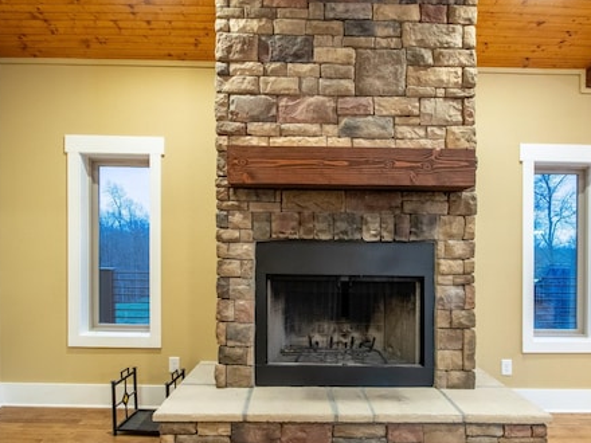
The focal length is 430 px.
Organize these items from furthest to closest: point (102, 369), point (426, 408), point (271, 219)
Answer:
point (102, 369) → point (271, 219) → point (426, 408)

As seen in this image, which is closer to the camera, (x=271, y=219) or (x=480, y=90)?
(x=271, y=219)

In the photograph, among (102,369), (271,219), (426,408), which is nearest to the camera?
(426,408)

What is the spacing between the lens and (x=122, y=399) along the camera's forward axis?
297 centimetres

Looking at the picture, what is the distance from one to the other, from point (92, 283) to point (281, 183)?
194cm

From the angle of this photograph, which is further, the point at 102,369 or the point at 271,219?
the point at 102,369

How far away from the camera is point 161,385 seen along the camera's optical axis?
3.12 m

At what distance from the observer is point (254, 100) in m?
2.52

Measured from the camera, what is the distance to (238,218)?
8.25ft

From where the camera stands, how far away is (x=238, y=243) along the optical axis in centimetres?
251

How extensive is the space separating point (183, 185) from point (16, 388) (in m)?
1.94

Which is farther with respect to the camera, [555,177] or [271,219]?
[555,177]

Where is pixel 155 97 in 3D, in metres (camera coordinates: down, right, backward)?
(-0.92, -1.04, -3.25)

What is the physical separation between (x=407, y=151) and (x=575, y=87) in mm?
1847

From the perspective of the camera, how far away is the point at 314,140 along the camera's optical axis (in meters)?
2.51

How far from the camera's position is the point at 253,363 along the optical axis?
247 cm

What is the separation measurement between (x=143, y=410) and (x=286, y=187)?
195cm

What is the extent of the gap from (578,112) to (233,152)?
264 cm

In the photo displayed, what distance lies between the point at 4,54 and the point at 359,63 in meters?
2.60

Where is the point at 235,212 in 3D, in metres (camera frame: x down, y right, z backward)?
(-0.05, -0.35, -2.52)

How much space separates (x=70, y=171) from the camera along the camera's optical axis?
3213 mm

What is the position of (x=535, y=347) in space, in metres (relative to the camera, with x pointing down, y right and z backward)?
(0.94, 1.79, -3.11)

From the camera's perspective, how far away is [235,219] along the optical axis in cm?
251
